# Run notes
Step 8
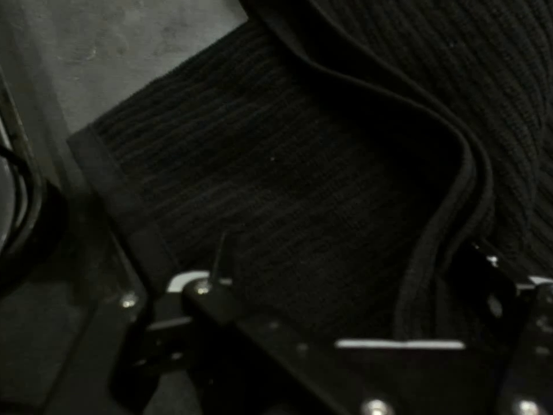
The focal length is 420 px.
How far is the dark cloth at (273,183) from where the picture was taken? 18.3 cm
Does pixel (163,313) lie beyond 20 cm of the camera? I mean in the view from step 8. Nope
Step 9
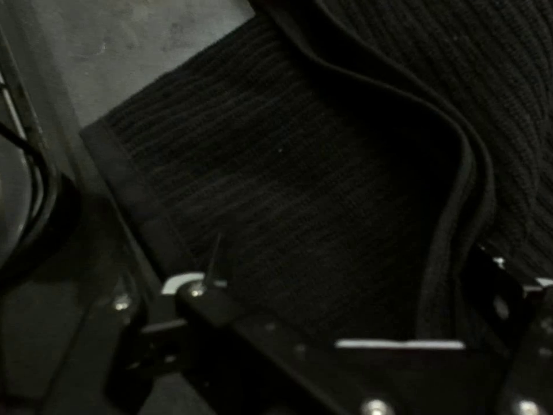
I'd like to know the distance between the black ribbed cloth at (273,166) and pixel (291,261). 4.3 cm
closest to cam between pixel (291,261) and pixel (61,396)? Pixel (61,396)
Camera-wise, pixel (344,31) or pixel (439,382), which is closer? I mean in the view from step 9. Pixel (439,382)
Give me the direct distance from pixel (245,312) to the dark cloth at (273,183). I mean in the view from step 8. 9.1 cm
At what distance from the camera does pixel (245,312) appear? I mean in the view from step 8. 9.9 cm
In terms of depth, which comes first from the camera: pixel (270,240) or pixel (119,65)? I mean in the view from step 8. Pixel (270,240)
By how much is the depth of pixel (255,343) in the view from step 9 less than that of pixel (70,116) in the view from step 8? 13.7 cm
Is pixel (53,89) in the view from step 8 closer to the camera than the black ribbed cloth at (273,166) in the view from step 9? Nope
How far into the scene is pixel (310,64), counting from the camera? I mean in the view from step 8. 18.8 cm
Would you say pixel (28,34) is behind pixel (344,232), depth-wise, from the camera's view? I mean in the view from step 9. Yep
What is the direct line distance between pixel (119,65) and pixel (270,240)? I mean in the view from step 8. 13.3 cm
